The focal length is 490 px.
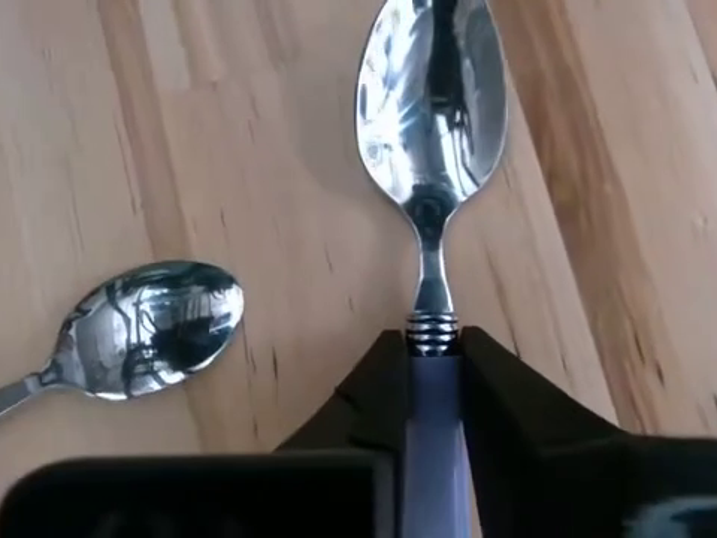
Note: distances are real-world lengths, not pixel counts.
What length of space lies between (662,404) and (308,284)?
0.074m

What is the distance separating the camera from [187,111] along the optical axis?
103 mm

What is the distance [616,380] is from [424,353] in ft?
0.125

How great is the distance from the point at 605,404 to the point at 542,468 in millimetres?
44

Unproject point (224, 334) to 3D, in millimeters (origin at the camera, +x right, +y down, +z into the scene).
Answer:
(-27, 13, 100)

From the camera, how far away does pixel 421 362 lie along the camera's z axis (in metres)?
0.093

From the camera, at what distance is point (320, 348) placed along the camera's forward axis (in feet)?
0.324

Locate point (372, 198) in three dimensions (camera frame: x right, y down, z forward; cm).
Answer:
(0.3, -1.4, 9.9)

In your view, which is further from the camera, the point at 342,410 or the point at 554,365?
the point at 554,365

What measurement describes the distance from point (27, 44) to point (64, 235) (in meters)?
0.042

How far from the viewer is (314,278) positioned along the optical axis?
0.325 ft

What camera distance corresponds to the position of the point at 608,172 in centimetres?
9.3

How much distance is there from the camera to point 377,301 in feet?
0.320

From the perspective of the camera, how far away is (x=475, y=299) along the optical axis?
96mm

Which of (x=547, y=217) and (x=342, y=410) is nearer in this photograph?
(x=342, y=410)

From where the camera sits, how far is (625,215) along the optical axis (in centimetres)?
9.2
